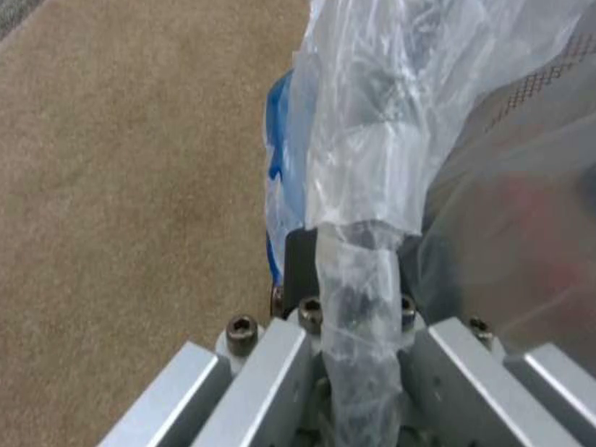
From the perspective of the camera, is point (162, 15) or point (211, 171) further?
point (162, 15)

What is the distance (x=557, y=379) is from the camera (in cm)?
7.3

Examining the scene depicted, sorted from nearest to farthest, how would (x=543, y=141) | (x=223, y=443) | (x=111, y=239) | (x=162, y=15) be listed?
(x=223, y=443), (x=543, y=141), (x=111, y=239), (x=162, y=15)

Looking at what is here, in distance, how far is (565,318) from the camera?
222 mm

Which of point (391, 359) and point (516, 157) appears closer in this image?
point (391, 359)

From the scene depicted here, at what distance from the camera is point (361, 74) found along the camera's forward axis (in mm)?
95

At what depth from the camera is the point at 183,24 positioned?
530mm

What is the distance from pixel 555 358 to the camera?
7.8cm

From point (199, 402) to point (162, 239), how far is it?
35.7 cm

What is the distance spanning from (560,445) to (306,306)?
0.215 feet

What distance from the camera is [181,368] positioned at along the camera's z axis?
0.259 feet

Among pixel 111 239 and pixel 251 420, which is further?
pixel 111 239

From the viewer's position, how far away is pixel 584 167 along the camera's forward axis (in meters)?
0.200

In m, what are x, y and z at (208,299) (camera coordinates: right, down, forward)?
(-0.101, 0.065, 0.395)

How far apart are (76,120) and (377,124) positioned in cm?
46.1

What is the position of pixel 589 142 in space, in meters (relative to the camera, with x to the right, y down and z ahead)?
(0.163, -0.034, 0.192)

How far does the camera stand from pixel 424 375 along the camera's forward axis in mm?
91

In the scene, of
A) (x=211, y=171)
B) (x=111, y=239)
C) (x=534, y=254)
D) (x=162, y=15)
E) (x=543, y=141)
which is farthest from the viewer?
(x=162, y=15)

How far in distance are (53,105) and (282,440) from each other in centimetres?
49.1

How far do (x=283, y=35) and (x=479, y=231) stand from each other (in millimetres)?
421

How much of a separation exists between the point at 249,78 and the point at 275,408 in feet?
1.590

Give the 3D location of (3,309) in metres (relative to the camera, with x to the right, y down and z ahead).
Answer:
(-0.296, 0.065, 0.349)

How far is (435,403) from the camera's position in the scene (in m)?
0.088
